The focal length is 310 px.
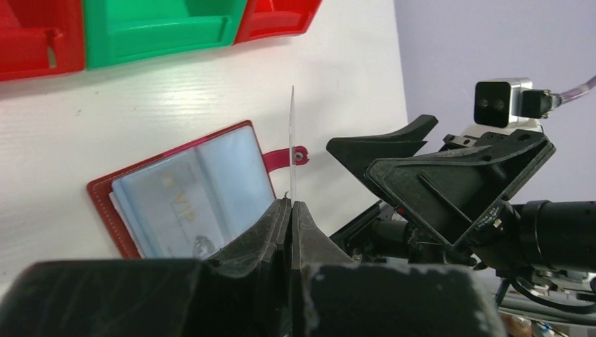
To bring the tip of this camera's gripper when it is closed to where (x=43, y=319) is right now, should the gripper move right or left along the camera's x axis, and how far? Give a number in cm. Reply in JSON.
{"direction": "left", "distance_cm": 2.1}

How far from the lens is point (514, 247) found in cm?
26.8

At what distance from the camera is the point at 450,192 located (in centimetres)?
21.3

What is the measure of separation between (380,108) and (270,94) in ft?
1.021

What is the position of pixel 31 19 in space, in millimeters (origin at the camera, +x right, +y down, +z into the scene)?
(-155, -88, 173)

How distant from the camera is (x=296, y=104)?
382 millimetres

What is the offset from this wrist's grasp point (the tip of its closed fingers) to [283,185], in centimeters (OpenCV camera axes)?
(-1.7, -0.1, 20.7)

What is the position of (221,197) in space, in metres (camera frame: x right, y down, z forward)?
(-0.074, 0.023, 0.279)

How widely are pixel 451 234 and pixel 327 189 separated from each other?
0.758ft

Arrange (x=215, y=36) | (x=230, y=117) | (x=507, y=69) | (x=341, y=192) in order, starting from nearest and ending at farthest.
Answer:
(x=215, y=36) → (x=230, y=117) → (x=341, y=192) → (x=507, y=69)

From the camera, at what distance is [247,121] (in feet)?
1.028

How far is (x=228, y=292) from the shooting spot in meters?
0.044

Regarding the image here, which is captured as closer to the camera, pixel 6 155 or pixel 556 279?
pixel 6 155

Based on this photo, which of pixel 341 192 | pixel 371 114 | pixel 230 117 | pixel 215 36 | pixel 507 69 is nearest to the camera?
pixel 215 36

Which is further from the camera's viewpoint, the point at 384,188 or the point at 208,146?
the point at 208,146

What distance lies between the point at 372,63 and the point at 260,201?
38.4 cm

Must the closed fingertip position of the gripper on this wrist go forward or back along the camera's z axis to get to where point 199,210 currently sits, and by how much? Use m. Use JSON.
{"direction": "forward", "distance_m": 0.110}

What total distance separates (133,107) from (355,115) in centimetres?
35.9

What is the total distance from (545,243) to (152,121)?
1.076 feet

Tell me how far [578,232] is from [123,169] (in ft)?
1.111

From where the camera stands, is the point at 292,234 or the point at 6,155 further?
the point at 6,155

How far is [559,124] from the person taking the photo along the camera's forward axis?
1.911ft

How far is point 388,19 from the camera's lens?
642mm

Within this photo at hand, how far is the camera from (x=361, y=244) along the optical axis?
1.588 ft

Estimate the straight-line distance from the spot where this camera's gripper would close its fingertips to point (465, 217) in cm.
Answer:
13.4

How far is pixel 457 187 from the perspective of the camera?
0.213 metres

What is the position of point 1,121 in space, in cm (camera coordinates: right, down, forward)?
(-16.8, -2.8, 16.9)
